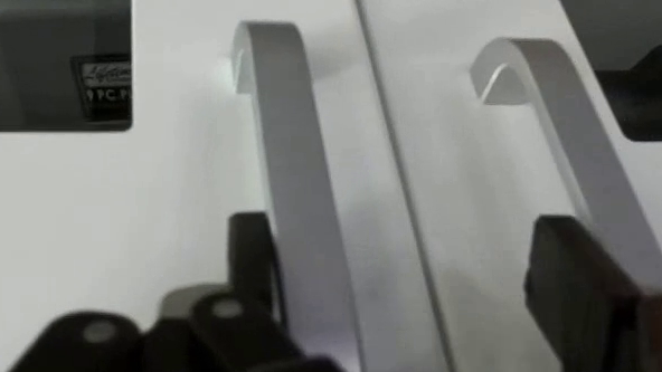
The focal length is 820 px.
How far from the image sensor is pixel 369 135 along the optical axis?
0.673ft

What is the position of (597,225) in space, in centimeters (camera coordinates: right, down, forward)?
(5.3, 0.8, 17.0)

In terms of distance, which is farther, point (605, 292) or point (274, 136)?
point (274, 136)

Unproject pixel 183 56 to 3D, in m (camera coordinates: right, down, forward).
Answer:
(-0.038, -0.033, 0.208)

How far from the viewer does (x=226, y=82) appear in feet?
0.675

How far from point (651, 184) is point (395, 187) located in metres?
0.068

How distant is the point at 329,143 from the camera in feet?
0.660

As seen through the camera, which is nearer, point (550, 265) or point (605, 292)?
point (605, 292)

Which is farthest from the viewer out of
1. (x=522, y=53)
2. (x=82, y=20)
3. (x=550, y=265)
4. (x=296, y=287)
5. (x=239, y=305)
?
(x=82, y=20)

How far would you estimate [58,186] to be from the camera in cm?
18.0

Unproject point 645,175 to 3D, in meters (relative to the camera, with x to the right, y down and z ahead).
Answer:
(0.079, -0.003, 0.217)

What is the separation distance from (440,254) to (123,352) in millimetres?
97

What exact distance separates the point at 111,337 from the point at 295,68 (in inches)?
3.49

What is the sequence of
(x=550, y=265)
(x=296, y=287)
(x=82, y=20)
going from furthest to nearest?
(x=82, y=20) > (x=550, y=265) > (x=296, y=287)

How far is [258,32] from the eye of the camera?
189mm

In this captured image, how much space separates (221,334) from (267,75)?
3.13 inches

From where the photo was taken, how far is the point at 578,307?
0.152m

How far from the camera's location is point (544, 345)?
0.181 meters

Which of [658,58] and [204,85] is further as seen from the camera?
[658,58]

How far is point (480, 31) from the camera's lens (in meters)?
0.235

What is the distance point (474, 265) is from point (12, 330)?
101 mm

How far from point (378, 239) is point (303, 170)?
1.33 inches

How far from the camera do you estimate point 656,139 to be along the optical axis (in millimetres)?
483
